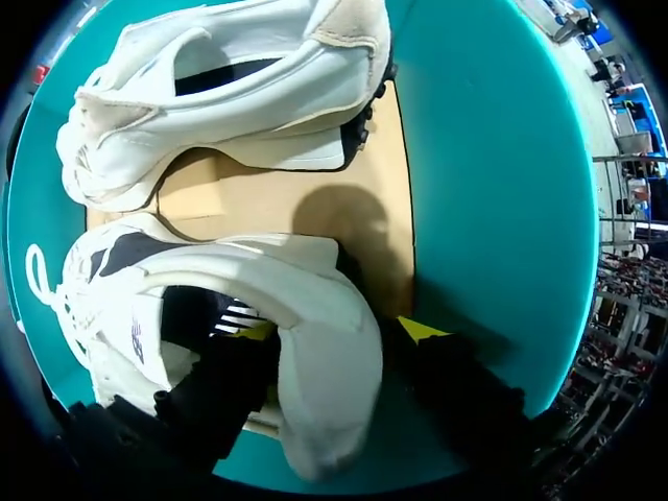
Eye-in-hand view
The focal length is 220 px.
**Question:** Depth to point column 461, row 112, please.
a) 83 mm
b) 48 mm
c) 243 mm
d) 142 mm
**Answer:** a) 83 mm

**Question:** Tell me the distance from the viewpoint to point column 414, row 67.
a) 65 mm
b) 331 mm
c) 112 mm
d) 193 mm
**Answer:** c) 112 mm

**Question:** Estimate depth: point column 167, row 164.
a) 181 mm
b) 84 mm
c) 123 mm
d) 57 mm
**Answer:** c) 123 mm

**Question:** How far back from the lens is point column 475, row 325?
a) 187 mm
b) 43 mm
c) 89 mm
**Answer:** c) 89 mm

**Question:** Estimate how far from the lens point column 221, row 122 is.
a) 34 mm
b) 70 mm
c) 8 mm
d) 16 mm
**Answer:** b) 70 mm

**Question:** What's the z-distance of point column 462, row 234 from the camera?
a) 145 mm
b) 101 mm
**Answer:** b) 101 mm

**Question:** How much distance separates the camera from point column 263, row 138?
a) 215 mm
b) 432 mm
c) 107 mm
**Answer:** c) 107 mm

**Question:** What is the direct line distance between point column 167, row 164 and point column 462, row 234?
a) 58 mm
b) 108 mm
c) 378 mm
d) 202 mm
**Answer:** d) 202 mm

